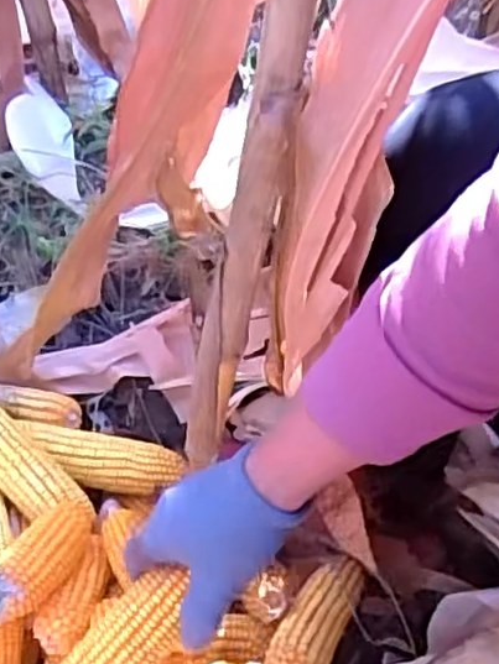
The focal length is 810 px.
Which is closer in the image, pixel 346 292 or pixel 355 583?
pixel 346 292

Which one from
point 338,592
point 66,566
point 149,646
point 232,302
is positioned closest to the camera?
point 149,646

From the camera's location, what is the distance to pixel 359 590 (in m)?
0.725

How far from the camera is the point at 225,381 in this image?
60.8 centimetres

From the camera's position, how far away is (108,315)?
2.908 feet

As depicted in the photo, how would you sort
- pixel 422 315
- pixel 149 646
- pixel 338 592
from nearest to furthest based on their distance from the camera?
pixel 422 315 < pixel 149 646 < pixel 338 592

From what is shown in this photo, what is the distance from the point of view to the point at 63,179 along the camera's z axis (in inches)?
36.61

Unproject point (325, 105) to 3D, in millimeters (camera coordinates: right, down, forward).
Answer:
(38, -115, 429)

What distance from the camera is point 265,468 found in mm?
447

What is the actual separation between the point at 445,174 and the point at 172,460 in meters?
0.406

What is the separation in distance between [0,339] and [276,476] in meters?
0.527

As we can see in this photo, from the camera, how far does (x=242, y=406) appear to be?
82.1cm

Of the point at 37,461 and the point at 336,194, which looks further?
the point at 37,461

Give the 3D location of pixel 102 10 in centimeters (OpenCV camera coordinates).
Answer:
(-18.3, -39.7, 102.4)

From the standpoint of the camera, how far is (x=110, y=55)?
42.77 inches

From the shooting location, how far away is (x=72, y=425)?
801mm

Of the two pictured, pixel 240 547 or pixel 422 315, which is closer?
pixel 422 315

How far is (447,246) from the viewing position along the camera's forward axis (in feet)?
1.272

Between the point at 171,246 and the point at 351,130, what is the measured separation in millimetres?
462

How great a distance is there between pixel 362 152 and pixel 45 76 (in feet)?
2.573

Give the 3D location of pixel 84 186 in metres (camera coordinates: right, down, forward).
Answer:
(-0.191, -0.169, 0.944)

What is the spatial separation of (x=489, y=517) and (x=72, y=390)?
1.394 feet

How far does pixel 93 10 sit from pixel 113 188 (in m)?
0.542
